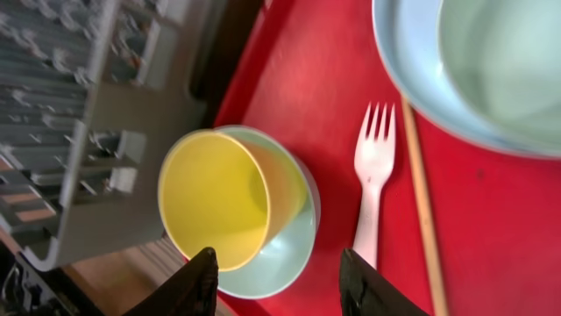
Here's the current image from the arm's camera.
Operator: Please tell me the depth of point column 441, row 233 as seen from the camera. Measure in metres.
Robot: 0.182 metres.
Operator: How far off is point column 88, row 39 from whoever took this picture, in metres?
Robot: 0.321 metres.
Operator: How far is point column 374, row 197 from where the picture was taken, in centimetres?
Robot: 19.4 centimetres.
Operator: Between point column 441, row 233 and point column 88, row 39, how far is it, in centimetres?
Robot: 39.5 centimetres.
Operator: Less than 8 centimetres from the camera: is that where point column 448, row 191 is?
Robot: No.
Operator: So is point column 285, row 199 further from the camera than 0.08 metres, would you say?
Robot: Yes.
